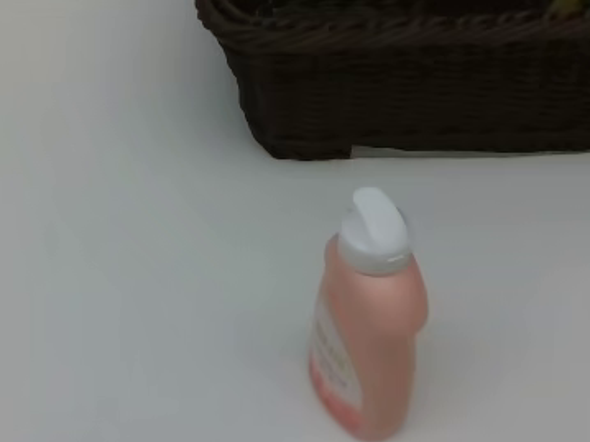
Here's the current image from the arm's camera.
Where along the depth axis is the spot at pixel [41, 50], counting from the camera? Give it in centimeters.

It's roughly 61.6 cm from the lens.

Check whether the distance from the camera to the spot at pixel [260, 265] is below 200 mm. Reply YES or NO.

NO.

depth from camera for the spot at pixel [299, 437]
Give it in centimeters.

Looks like 42.9 cm.

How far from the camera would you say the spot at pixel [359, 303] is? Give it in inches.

Close to 14.5 in.

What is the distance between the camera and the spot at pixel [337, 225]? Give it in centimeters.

Roughly 52.2 cm from the viewpoint.

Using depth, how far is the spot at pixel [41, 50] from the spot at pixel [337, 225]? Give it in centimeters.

It's about 22.9 cm.

